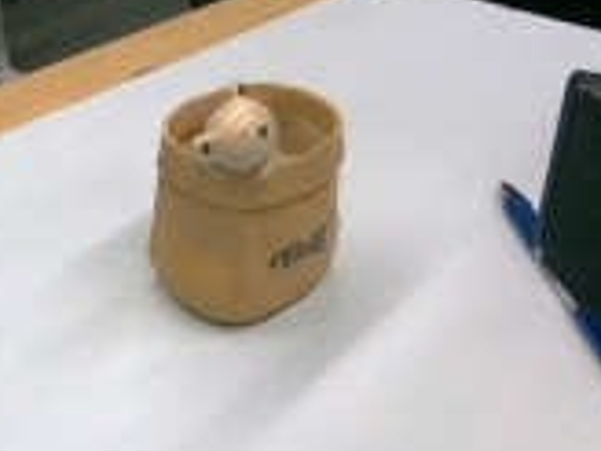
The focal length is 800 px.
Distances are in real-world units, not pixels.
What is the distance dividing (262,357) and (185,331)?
35 millimetres

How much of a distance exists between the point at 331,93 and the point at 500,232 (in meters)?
0.166

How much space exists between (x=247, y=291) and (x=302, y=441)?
0.210ft

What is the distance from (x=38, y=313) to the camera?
13.64 inches

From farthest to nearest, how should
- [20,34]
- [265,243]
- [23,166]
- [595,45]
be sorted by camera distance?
[20,34], [595,45], [23,166], [265,243]

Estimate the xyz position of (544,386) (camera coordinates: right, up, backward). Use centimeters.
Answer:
(9.1, -6.1, -33.2)

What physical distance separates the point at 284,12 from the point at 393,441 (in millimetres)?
458

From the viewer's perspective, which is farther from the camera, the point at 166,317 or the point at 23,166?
the point at 23,166

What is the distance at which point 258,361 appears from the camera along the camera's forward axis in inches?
13.11

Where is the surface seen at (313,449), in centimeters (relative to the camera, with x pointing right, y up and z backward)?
(0.3, -8.0, -30.0)

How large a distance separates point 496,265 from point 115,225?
0.604 feet

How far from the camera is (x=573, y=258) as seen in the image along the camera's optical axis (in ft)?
0.348

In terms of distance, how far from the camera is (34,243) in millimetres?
386

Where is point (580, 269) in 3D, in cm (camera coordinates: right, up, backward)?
(3.4, -0.5, -10.5)

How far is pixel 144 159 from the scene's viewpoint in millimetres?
455

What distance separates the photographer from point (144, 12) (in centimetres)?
230.1

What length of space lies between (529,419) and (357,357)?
0.217ft

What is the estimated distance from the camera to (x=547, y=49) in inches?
23.29

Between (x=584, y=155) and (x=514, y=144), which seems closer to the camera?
(x=584, y=155)

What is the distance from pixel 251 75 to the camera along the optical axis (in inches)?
21.61

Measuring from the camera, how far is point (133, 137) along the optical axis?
0.475 meters

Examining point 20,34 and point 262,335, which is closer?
point 262,335

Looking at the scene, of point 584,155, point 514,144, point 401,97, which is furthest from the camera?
point 401,97
